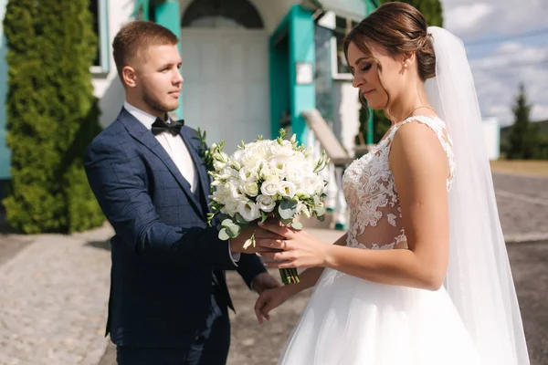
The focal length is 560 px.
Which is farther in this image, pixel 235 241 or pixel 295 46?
pixel 295 46

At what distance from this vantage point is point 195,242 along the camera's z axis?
217cm

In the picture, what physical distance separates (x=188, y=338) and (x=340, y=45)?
10231 millimetres

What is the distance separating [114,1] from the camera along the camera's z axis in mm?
10312

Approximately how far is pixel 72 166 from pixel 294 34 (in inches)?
169

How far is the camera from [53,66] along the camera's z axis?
902cm

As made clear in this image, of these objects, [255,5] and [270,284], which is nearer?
[270,284]

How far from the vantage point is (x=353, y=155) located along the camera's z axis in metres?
10.8

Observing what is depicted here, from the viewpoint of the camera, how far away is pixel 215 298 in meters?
2.61

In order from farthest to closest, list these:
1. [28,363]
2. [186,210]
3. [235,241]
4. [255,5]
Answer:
[255,5] > [28,363] > [186,210] > [235,241]

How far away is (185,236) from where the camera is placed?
2205 mm

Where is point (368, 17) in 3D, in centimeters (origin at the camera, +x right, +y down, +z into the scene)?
(37, -64, 218)

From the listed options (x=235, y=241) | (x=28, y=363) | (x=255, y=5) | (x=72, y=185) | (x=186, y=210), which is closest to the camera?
(x=235, y=241)

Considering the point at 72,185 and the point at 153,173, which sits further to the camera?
the point at 72,185

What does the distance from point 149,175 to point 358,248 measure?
0.98m

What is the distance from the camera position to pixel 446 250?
192 cm

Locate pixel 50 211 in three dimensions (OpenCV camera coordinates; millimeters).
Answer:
(-3651, 470, 9125)

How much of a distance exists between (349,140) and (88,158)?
32.4ft

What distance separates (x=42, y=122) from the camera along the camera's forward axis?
8984 mm

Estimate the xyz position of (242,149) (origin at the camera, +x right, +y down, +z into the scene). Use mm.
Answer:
(-120, -126, 2117)

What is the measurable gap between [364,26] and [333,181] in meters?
6.57

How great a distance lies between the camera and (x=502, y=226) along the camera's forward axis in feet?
31.6

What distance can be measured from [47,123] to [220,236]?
795 centimetres
